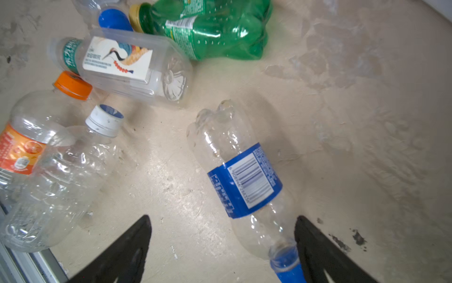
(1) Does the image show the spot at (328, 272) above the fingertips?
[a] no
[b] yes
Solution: [a] no
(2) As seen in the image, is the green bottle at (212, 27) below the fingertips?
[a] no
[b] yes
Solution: [a] no
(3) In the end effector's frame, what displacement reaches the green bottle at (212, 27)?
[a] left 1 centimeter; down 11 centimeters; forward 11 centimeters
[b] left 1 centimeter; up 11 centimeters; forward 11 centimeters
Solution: [b] left 1 centimeter; up 11 centimeters; forward 11 centimeters
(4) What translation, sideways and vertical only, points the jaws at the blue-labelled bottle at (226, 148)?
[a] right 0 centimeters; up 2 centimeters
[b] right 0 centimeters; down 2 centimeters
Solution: [a] right 0 centimeters; up 2 centimeters
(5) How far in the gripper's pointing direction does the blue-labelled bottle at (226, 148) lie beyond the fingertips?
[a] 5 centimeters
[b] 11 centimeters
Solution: [a] 5 centimeters
